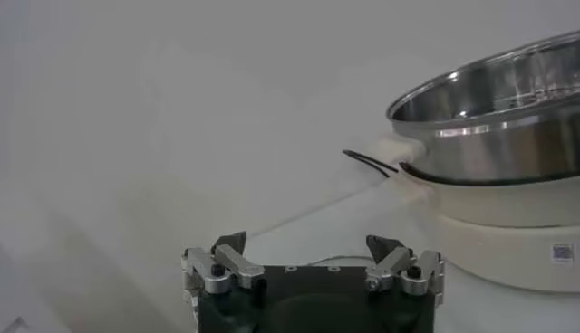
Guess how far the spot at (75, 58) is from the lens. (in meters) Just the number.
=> 0.554
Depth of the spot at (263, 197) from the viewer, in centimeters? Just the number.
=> 68.9
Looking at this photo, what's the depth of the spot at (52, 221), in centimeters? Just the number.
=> 63.3
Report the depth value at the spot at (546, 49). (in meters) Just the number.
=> 0.435
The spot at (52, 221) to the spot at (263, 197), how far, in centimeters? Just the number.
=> 45.3
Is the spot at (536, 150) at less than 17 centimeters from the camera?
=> no
